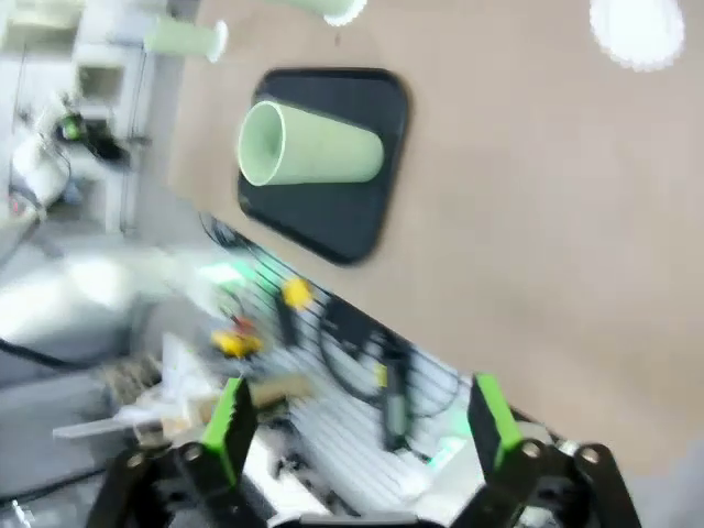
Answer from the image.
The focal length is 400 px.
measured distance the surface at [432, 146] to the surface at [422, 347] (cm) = 23.1
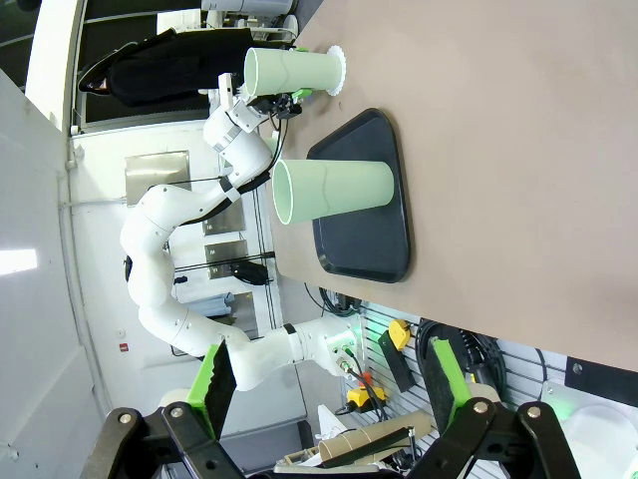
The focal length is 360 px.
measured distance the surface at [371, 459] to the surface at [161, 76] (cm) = 231.6
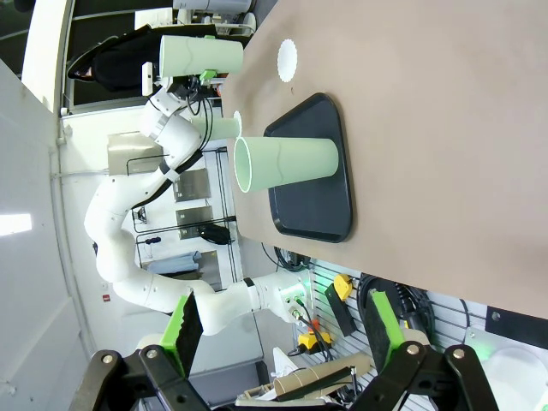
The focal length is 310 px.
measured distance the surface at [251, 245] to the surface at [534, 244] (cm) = 377.2
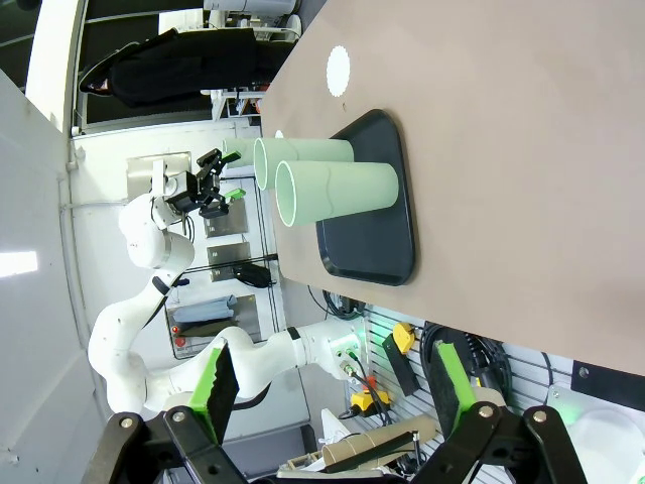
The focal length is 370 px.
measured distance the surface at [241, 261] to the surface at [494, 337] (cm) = 396.0
